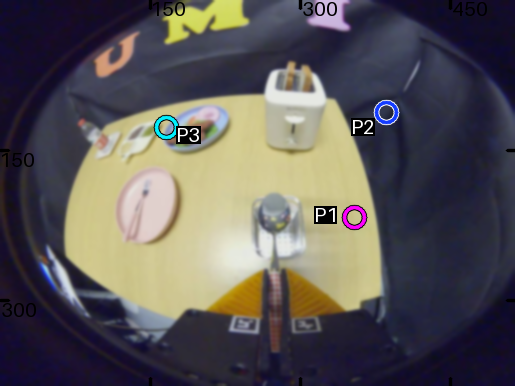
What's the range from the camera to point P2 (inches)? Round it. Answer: roughly 24 in
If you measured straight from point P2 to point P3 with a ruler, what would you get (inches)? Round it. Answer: roughly 39 in
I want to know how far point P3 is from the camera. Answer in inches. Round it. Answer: roughly 18 in
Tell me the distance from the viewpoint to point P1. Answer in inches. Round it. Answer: roughly 14 in
